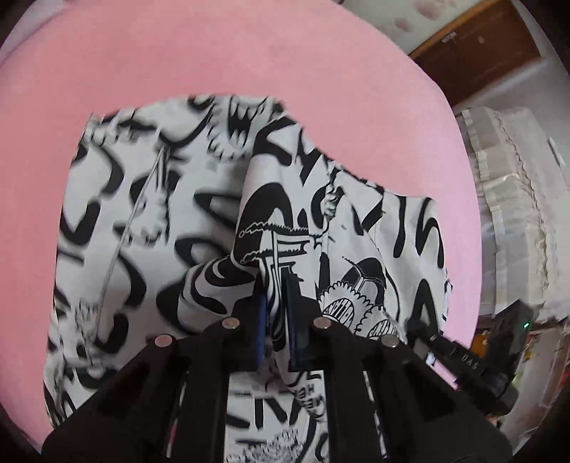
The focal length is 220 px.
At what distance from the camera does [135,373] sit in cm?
4.9

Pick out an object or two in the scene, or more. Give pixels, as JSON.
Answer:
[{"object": "wooden door", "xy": [477, 46]}, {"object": "large white garment", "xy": [185, 214]}, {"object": "pink bed sheet", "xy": [214, 53]}]

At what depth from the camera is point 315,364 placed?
67 millimetres
